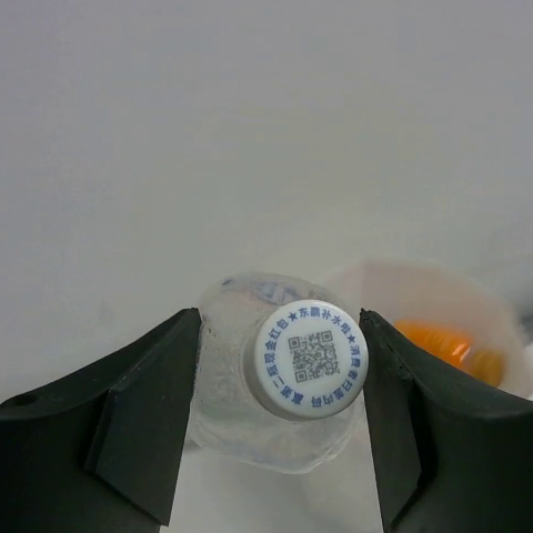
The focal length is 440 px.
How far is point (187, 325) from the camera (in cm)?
13.2
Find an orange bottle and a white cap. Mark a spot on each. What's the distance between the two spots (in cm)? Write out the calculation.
Orange bottle: pixel (452, 347), depth ≈ 44.2 cm
White cap: pixel (311, 356), depth ≈ 10.7 cm
Gap across the image ≈ 16.7 cm
Depth gap = 44.2 − 10.7 = 33.5 cm
Distance = √(gap across the image² + depth gap²) = √(16.7² + 33.5²) = 37.4 cm
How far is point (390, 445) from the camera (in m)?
0.10
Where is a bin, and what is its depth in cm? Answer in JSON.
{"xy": [424, 291], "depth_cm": 49.3}
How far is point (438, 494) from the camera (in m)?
0.07
